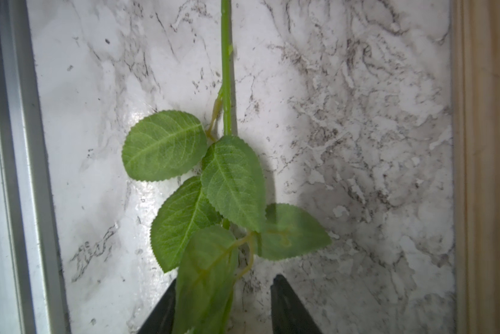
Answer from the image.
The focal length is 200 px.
Query: What movement along the gripper's own three axes takes its tips to the green stem located at x=226, y=126? [cm] Leave out the unit. Positive means right and down and forward.
Result: [-0.2, -5.8, +6.1]
